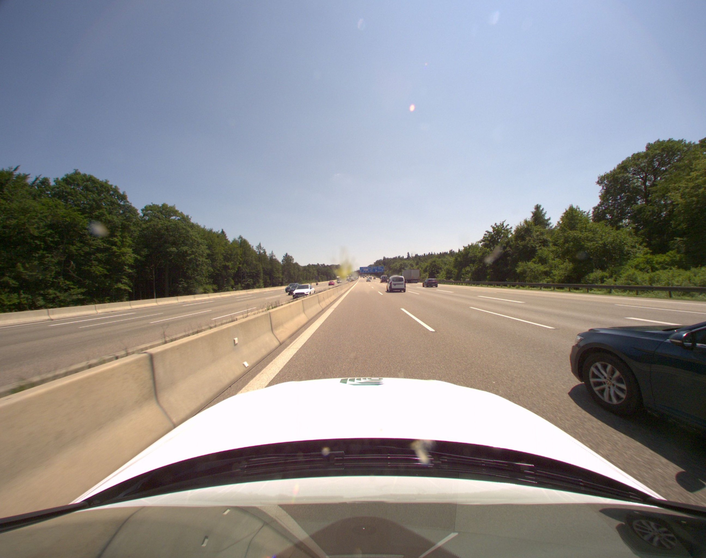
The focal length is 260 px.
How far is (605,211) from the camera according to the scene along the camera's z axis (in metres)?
43.7

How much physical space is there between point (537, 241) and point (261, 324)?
156 ft

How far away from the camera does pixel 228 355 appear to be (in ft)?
13.7

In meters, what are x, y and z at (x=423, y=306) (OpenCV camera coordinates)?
(3.58, 1.56, 14.49)

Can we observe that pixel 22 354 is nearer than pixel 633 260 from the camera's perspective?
Yes

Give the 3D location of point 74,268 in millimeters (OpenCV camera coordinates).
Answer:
(-47818, -1431, 44603)

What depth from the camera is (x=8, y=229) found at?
3648cm

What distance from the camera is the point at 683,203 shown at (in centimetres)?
2713

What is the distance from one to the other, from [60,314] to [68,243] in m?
38.3

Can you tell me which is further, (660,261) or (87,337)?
(660,261)

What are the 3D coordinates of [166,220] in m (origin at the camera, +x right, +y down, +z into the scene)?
(-42.80, -12.56, 58.98)

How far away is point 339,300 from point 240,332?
14.0m

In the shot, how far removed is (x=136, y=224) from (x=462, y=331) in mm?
66558

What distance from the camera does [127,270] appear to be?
170 ft

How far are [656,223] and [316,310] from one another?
4854cm

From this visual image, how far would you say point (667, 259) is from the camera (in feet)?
85.1

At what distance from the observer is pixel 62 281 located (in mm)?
41015

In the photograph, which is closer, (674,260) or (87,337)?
(87,337)

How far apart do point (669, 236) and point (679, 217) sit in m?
4.34

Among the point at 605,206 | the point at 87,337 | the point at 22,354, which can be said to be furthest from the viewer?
the point at 605,206

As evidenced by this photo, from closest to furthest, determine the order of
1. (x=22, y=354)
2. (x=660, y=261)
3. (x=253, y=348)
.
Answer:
(x=253, y=348) → (x=22, y=354) → (x=660, y=261)

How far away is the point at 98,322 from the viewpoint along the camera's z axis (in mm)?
16514

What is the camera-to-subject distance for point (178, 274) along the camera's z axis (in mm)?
77087
